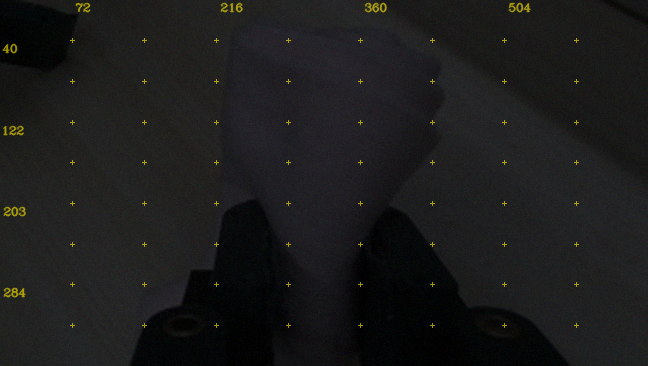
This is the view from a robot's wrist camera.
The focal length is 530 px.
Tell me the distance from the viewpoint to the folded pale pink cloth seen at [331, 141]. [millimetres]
86
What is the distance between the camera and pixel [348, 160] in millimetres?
86
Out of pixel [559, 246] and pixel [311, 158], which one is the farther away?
pixel [559, 246]
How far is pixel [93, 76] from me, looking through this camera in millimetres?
186
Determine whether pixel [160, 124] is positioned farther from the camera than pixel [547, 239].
yes
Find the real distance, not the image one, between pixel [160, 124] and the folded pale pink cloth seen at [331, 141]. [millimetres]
106
